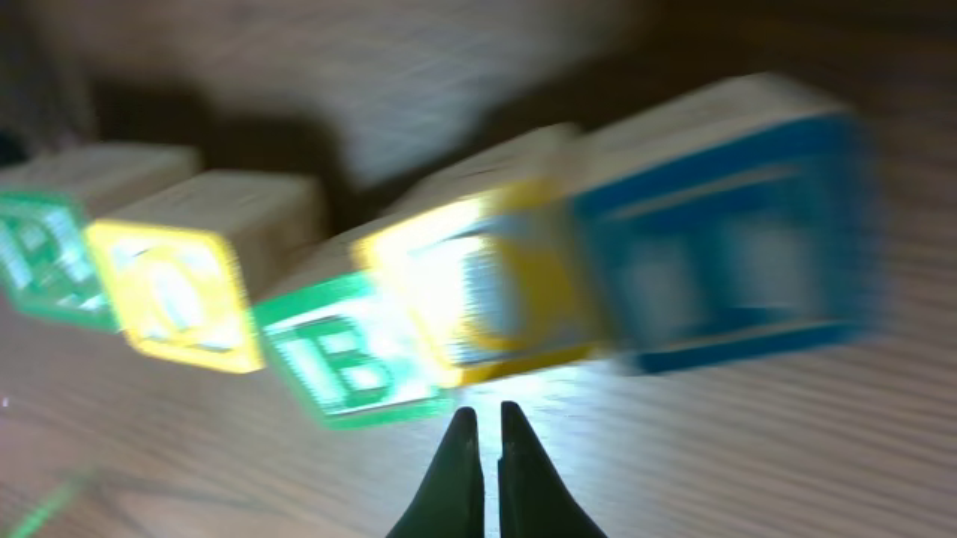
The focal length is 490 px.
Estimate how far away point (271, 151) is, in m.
0.105
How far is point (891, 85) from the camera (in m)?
0.071
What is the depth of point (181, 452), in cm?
17.4
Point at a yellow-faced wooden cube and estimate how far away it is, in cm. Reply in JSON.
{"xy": [201, 245], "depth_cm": 7.9}
